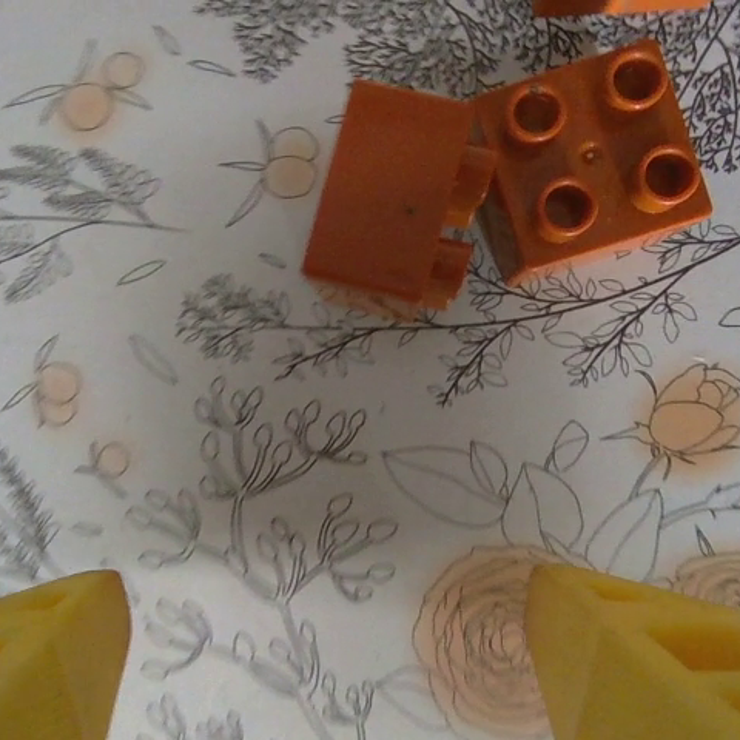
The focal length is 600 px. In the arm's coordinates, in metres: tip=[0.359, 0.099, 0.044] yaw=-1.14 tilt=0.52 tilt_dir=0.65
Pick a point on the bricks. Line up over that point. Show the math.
Bricks: pixel (589, 162)
Spot straight below the gripper: (343, 554)
Offset right in the picture ~ 0.044 m
Offset up in the picture ~ 0.069 m
Picture right, in the arm's axes = (cos(yaw), sin(yaw)) = (cos(-1.14), sin(-1.14)) = (0.418, -0.909)
Picture up, in the arm's axes = (-sin(yaw), cos(yaw)) = (0.909, 0.418)
Move = offset right * picture right + offset up * picture up = 0.044 * (0.418, -0.909) + 0.069 * (0.909, 0.418) = (0.081, -0.011) m
New position = tip + move = (0.359, 0.099) + (0.081, -0.011) = (0.440, 0.088) m
Length of the move = sqrt(0.081**2 + (-0.011)**2) = 0.082 m
Lined up to begin with (within 0.02 m)? 0.082 >= 0.02, so no
